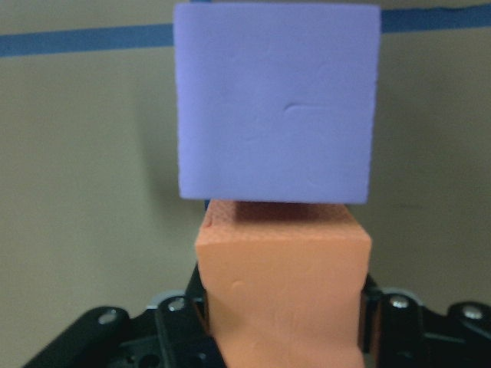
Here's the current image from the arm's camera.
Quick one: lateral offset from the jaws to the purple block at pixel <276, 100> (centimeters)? left 0.3 cm
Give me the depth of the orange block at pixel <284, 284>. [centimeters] 12.0 cm
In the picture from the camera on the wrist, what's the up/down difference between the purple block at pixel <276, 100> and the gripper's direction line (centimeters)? up 7.3 cm
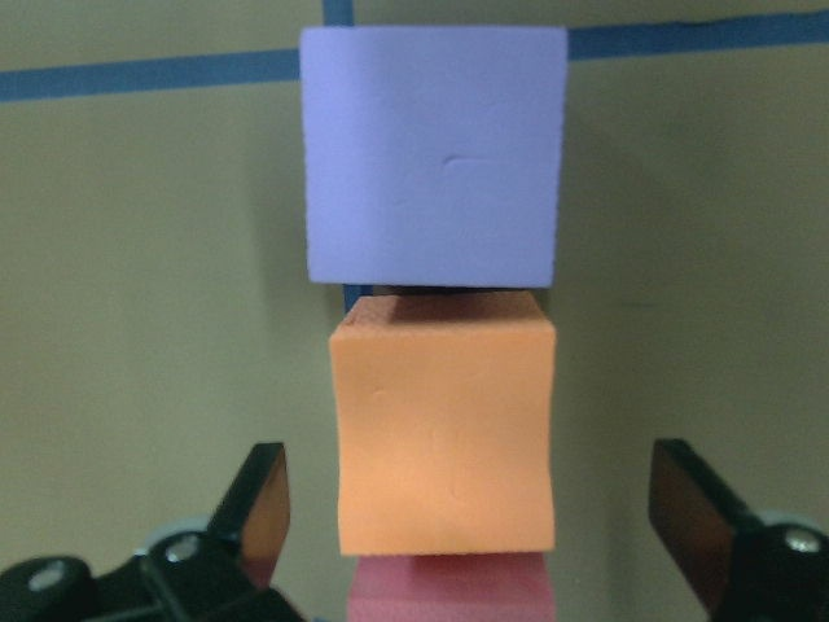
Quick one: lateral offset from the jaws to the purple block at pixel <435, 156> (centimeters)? left 0.9 cm
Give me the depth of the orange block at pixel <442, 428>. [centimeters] 15.6 cm
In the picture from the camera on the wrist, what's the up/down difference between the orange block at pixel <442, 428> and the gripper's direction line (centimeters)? up 0.9 cm
